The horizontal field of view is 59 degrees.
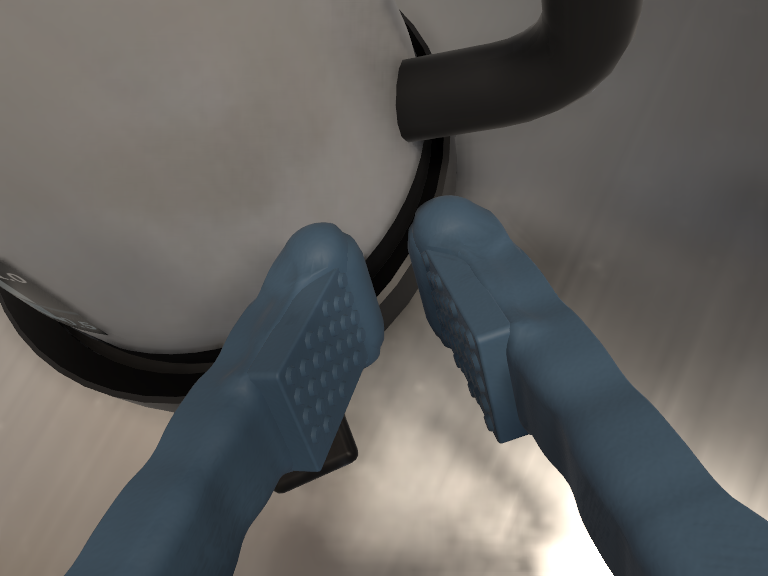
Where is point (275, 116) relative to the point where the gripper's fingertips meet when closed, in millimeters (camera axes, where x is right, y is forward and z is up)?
(-26, 13, 34)

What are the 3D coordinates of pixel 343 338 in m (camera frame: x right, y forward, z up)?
(-0.007, 0.122, -0.009)

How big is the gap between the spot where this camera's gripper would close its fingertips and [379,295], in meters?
0.080

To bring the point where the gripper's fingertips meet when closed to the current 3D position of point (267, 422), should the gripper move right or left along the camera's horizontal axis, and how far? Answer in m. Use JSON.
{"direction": "left", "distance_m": 0.020}

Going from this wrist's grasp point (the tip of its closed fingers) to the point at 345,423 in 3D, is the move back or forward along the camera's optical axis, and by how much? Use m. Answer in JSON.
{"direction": "forward", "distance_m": 0.052}

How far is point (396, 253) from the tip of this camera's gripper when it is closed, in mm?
88

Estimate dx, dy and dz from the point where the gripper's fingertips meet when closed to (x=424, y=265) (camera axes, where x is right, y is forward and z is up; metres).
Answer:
(0.005, -0.014, 0.001)

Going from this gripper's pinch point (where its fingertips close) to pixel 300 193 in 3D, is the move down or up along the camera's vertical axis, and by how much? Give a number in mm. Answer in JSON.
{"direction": "up", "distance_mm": 20}

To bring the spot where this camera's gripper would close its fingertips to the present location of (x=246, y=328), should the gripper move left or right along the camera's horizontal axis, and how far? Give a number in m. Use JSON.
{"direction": "left", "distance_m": 0.025}

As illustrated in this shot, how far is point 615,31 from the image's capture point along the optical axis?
15.0 centimetres

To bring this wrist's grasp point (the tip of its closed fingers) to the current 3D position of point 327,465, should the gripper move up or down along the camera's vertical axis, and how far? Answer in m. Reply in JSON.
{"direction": "down", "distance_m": 0.051}

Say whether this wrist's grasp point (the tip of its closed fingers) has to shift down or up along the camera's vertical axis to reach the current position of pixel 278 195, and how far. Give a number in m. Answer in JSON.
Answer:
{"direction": "up", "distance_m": 0.019}

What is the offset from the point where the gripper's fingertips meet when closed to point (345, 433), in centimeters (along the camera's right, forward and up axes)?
(-1.3, 5.0, -4.3)

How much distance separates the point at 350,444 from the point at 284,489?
0.85 inches

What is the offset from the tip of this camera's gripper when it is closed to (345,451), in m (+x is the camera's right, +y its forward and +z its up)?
(-0.013, 0.048, -0.047)

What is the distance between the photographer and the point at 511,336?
95 mm

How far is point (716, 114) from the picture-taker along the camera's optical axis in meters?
0.236

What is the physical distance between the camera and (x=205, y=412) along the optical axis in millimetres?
98
